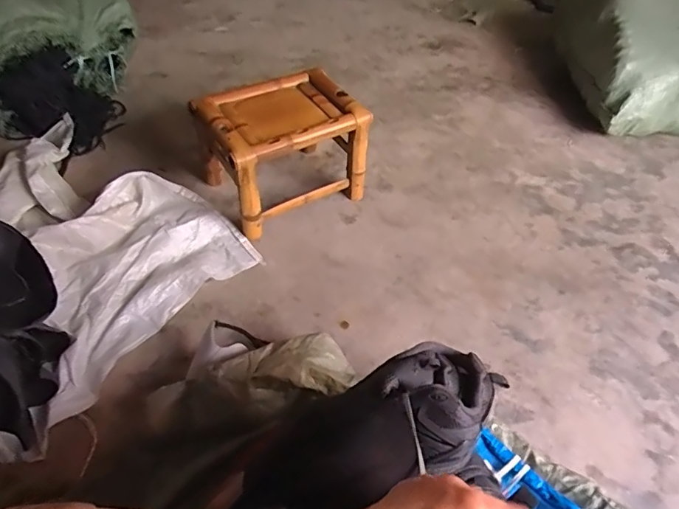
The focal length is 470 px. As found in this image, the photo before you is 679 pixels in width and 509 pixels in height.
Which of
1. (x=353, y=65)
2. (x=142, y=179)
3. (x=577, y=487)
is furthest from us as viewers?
(x=353, y=65)

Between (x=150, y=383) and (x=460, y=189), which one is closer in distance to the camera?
(x=150, y=383)

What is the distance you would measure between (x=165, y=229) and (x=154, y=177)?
17.4cm

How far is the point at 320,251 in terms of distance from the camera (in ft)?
3.876

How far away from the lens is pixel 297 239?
120.1 centimetres

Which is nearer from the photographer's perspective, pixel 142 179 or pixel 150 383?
pixel 150 383

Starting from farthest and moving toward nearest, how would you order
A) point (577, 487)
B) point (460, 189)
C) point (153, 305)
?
point (460, 189)
point (153, 305)
point (577, 487)

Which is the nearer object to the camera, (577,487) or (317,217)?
(577,487)

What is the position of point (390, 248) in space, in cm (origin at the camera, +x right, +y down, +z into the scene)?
(13.0, -1.6, 120.7)

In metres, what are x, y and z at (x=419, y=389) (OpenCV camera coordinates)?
(0.091, 0.154, 0.537)

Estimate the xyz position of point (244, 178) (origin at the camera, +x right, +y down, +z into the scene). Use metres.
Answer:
(-0.215, -0.173, 1.065)

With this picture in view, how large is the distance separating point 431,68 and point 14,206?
1.506 m

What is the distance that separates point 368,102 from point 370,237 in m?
0.717

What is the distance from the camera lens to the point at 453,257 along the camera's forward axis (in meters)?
1.198

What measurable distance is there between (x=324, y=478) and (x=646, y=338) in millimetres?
986

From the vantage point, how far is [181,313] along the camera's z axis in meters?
1.028

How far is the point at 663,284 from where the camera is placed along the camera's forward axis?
3.774ft

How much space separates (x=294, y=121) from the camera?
119.5 cm

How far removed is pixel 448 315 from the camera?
1085 mm

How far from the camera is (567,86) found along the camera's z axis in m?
1.826

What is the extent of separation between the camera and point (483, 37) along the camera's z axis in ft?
7.191

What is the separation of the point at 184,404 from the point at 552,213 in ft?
3.665

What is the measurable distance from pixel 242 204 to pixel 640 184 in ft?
3.963
